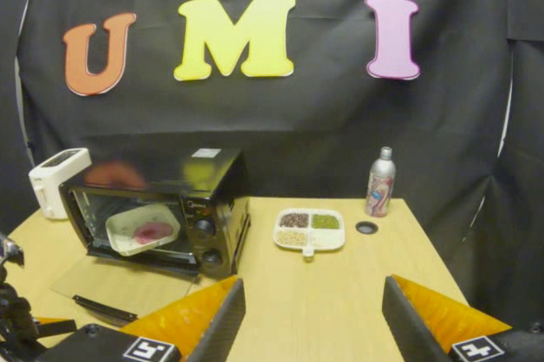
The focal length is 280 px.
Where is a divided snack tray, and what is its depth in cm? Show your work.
Position in the image: (304, 230)
Opposite edges: (274, 231), (344, 234)
Span in the image = √((344 - 274)² + (234 - 231)²) = 70 px
True span ≈ 15.6 cm
Distance from the camera = focal length · true span / span in the image = 280 · 15.6 / 70 = 62.4 cm
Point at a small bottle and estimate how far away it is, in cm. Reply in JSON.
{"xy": [381, 174], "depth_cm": 63.9}
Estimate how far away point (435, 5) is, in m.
0.62
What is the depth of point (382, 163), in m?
0.64
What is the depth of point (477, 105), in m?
0.73
